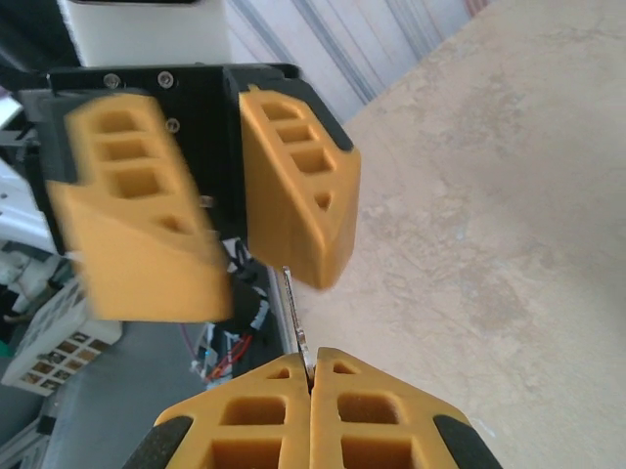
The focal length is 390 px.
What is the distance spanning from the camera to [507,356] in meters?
0.283

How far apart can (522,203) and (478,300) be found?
0.330ft

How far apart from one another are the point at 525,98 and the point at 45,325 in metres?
0.856

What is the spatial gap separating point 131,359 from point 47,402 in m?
0.265

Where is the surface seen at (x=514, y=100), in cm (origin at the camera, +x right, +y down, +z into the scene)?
(22.7, -14.8, 42.7)

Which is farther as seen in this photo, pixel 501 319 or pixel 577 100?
pixel 577 100

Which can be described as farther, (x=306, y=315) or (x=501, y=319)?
(x=306, y=315)

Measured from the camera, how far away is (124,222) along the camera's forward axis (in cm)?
7.4

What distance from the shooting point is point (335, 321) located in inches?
15.94

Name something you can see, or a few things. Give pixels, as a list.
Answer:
- key (301,337)

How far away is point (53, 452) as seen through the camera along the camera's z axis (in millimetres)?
615

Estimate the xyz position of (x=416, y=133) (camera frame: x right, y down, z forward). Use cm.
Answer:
(13.8, -12.9, 50.2)

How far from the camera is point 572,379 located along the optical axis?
25.0 centimetres

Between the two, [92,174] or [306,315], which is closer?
[92,174]

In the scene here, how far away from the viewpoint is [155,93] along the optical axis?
12.4cm

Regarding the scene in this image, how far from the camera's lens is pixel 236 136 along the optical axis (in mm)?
139

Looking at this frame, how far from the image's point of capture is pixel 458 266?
0.352m

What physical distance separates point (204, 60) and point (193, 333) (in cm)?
49.4
